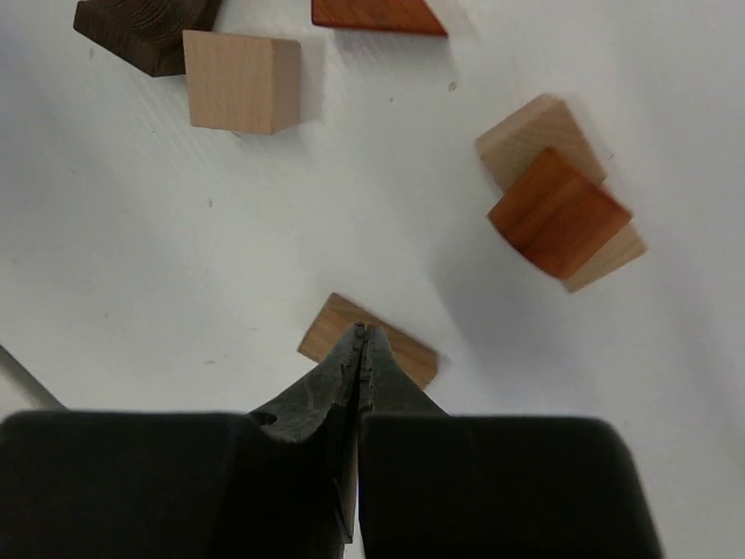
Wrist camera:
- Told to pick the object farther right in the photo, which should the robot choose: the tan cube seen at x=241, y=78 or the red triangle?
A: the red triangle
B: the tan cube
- A
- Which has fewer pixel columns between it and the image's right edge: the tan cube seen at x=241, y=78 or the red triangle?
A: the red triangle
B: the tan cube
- A
